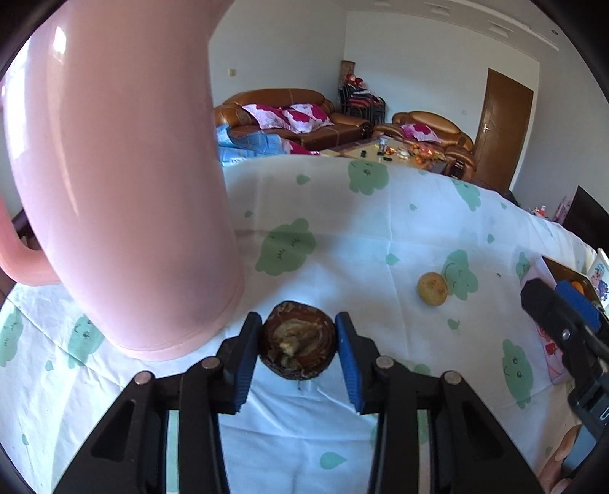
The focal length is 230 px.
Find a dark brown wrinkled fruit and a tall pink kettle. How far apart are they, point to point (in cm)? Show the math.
Dark brown wrinkled fruit: pixel (297, 344), depth ≈ 9.8 cm
Tall pink kettle: pixel (128, 163), depth ≈ 6.8 cm
Difference in the image plane ≈ 10.1 cm
Depth difference = 9.8 - 6.8 = 3.0 cm
Total distance = sqrt(difference in the image plane^2 + depth difference^2) = sqrt(10.1^2 + 3.0^2) = 10.5 cm
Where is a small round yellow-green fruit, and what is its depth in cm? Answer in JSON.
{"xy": [432, 288], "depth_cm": 16.5}
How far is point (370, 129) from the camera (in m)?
3.04
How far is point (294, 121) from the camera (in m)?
2.12
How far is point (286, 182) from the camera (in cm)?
22.2
